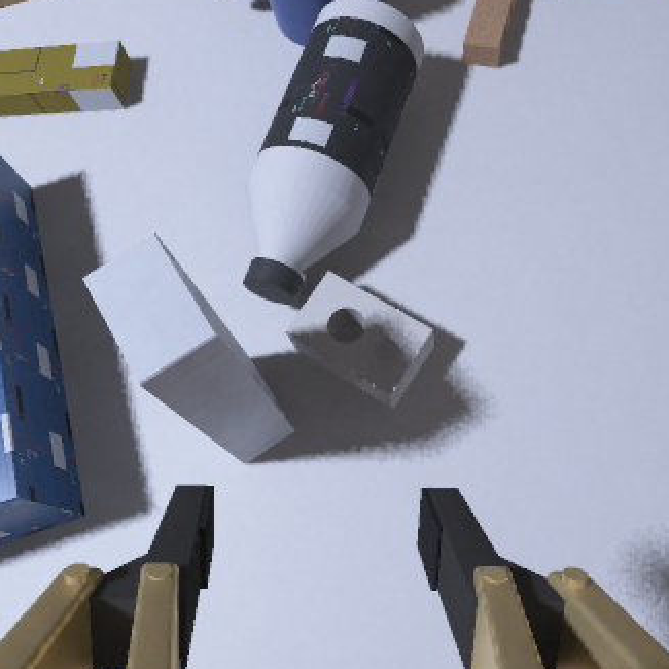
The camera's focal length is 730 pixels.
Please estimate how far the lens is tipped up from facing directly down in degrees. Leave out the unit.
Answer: 21
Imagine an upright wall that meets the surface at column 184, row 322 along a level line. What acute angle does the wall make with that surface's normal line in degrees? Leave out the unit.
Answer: 0
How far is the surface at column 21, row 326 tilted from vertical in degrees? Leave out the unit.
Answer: 0
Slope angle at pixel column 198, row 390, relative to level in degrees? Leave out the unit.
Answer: 90
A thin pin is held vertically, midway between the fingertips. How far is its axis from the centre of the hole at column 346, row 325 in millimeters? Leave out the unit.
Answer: 120
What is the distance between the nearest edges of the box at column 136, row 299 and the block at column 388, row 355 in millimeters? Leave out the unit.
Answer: 25
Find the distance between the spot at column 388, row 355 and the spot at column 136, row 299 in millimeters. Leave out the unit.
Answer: 157
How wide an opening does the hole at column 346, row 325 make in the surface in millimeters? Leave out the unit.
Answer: 20
